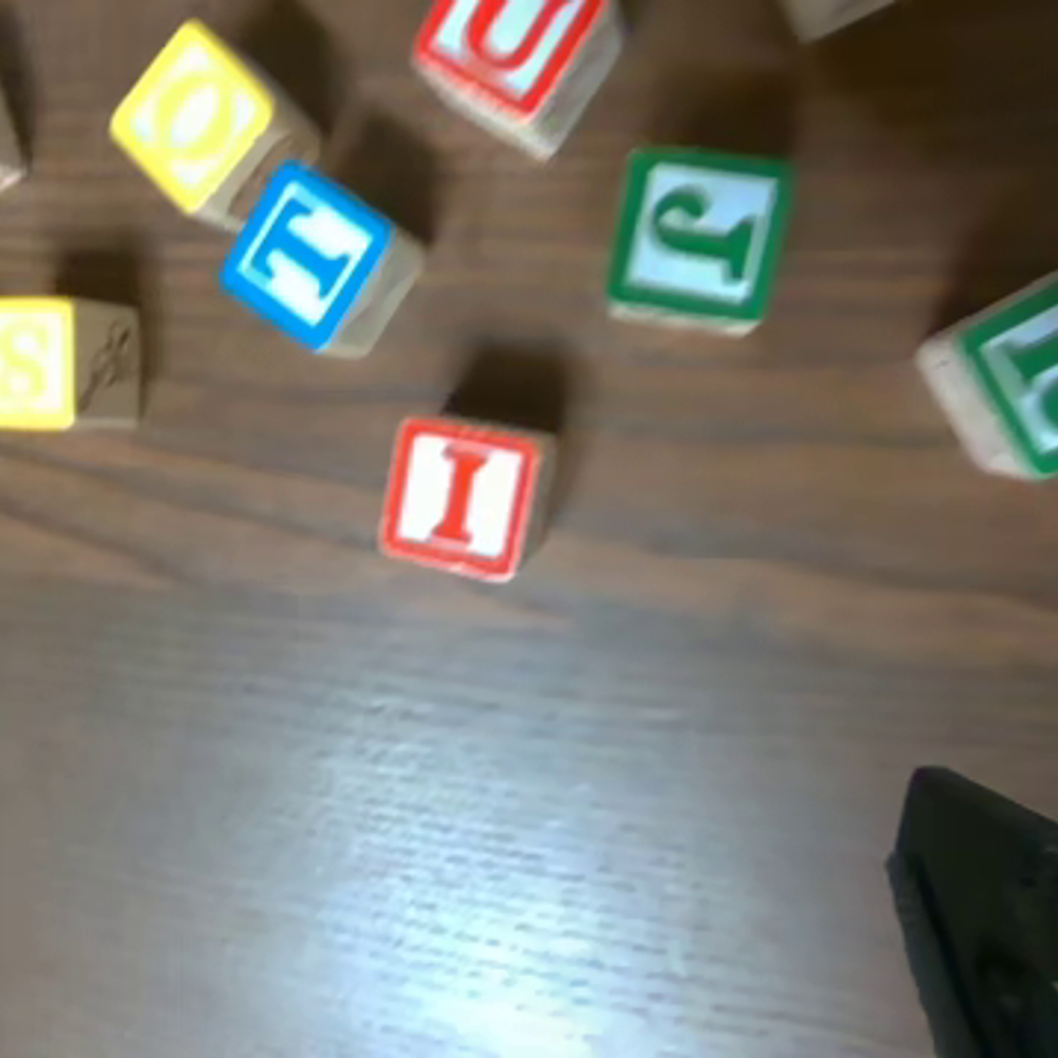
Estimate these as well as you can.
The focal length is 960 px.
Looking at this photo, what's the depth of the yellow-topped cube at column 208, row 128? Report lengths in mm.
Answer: 206
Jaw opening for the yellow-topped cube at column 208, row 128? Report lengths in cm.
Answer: 3.4
